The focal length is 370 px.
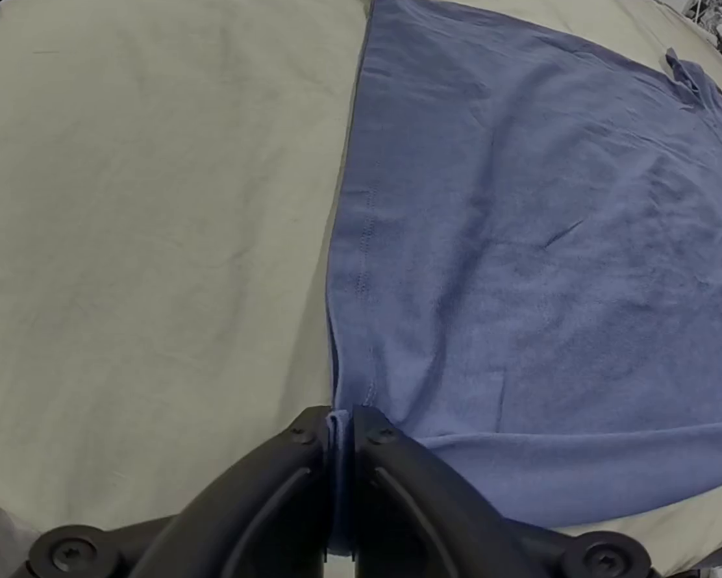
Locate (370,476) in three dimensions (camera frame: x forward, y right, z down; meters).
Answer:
(0.082, 0.003, 0.045)

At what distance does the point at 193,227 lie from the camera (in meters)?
0.183

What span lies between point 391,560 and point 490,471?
0.303 feet

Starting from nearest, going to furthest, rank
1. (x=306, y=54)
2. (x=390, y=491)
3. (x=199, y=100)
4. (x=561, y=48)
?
(x=390, y=491), (x=199, y=100), (x=306, y=54), (x=561, y=48)

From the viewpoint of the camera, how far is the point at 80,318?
0.156 m

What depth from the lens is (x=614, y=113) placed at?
276 millimetres

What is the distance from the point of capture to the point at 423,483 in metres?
0.072

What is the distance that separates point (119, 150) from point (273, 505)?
0.787ft

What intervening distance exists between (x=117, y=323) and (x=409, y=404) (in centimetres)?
14.6

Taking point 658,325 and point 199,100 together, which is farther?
point 199,100

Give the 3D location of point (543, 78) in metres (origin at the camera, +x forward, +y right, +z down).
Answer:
(0.279, 0.174, -0.190)

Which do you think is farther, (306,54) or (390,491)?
(306,54)

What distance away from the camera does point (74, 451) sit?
131 millimetres

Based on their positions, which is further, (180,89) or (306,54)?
(306,54)

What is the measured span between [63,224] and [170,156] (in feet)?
0.269

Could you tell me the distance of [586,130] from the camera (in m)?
0.254

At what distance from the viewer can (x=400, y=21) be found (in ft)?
0.953

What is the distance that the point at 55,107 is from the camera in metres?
0.216

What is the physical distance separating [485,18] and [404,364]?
0.385 m

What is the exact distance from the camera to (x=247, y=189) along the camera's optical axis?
0.642ft

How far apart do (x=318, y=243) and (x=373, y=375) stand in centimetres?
7.2

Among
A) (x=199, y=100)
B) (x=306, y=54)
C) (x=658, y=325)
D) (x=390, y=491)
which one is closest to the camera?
(x=390, y=491)

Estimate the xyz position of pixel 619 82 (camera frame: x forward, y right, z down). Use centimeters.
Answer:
(30.8, 29.9, -22.5)
